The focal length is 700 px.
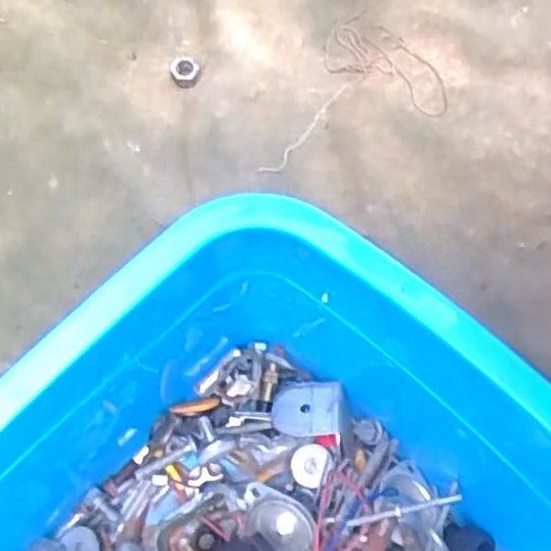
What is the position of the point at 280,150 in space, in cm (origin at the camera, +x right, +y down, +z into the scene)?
(0.4, -9.6, 53.2)

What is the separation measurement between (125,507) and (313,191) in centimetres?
25.9

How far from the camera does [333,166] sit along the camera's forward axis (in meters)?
0.541

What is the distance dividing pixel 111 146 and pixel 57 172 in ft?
0.145

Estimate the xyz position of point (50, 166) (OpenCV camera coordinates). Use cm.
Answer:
(-17.0, -8.3, 52.8)

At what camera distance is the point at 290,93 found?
0.554 m

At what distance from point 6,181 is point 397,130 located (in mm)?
300

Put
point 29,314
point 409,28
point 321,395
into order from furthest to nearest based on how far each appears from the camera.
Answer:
1. point 409,28
2. point 29,314
3. point 321,395

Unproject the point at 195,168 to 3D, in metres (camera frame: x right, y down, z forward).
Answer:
(-0.061, -0.082, 0.533)

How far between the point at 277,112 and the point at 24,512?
1.090 feet

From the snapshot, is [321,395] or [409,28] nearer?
[321,395]

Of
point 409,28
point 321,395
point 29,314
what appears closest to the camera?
point 321,395

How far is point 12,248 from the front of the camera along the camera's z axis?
51.0 centimetres

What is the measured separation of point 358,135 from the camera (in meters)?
0.547

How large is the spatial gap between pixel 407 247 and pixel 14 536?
329mm

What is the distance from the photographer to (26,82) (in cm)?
54.6

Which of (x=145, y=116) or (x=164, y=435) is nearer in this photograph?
(x=164, y=435)

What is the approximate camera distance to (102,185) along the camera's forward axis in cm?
52.9

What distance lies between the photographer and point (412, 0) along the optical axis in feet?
1.894

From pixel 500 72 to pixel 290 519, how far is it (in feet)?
1.245

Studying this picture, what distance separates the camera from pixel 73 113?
54.0 centimetres

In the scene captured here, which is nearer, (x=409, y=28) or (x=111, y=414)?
(x=111, y=414)

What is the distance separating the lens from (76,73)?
55.0 cm
